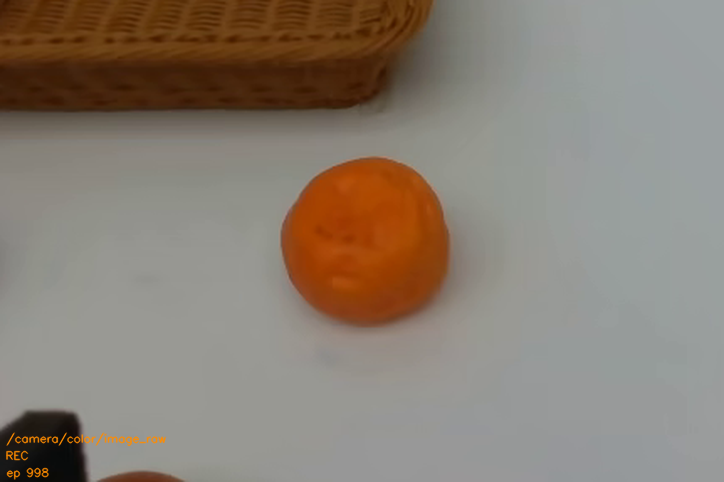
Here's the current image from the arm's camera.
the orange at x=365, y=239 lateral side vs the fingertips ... Left
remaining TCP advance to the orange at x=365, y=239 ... 282 millimetres
